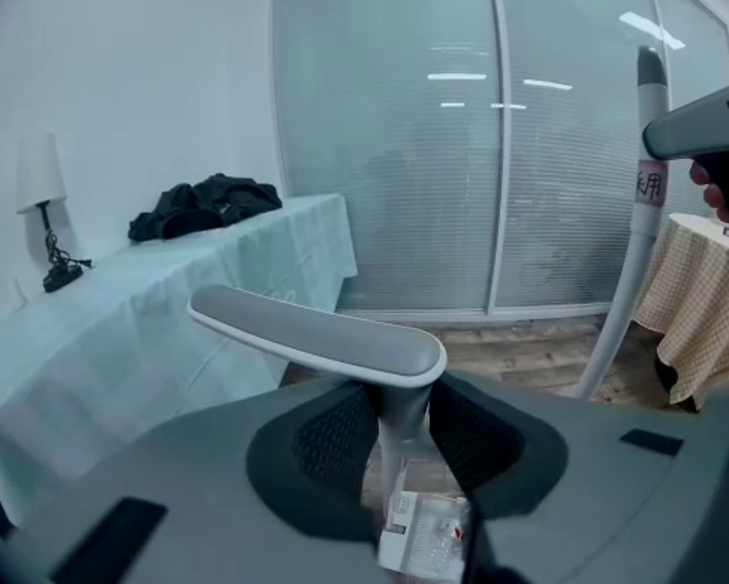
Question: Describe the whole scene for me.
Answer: A gripper in the foreground holds a grey and white T-shaped handle on a pale pole. Behind it are a cloth-covered table along a white wall and tall glass panels with light reflections. On the right, another pale pole with a dark tip stands near a table with a checked cloth.

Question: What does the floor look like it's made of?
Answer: The floor looks like wooden planks, or something with a wood-grain finish.

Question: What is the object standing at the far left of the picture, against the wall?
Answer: A table lamp with a white shade

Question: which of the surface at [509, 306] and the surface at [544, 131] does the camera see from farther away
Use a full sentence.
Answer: Depth comparison of the surface at [509, 306] and the surface at [544, 131]: the farther is the surface at [509, 306].

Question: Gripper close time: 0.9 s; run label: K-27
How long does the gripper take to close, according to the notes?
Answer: The gripper close time is given as 0.9 s.

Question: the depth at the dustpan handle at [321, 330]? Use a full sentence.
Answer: From the lens, the dustpan handle at [321, 330] is about 9.0 cm away.

